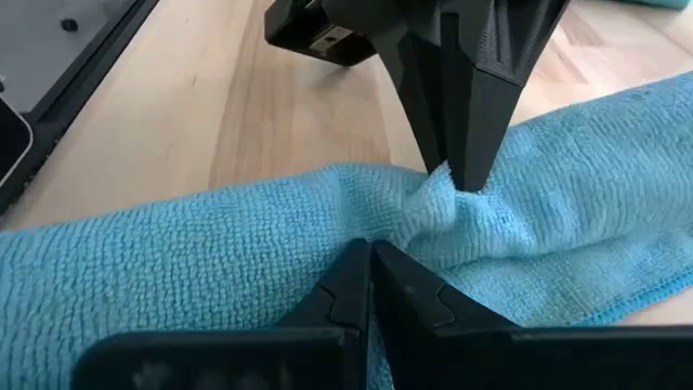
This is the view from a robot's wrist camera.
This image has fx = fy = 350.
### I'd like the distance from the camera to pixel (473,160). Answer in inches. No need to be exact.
roughly 4 inches

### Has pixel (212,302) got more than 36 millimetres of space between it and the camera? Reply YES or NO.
YES

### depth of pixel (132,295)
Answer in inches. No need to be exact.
roughly 3 inches

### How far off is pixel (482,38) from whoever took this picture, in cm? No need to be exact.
roughly 10 centimetres

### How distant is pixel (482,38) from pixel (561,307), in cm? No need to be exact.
roughly 8 centimetres

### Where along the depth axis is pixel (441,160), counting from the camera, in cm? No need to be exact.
roughly 11 centimetres

